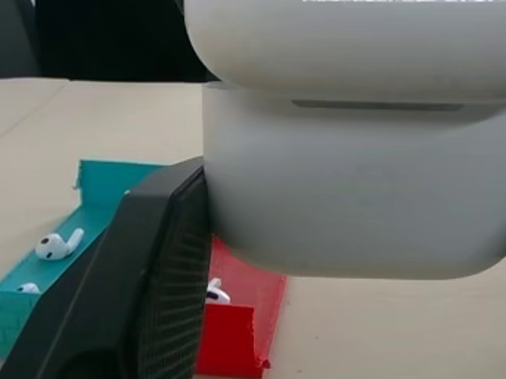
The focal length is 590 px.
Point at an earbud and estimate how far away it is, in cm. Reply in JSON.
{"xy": [52, 248], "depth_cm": 35.1}
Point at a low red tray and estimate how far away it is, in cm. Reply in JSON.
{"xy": [239, 329], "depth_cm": 24.6}
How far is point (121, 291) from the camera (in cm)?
6.3
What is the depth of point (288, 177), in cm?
8.4
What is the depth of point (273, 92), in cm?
7.9
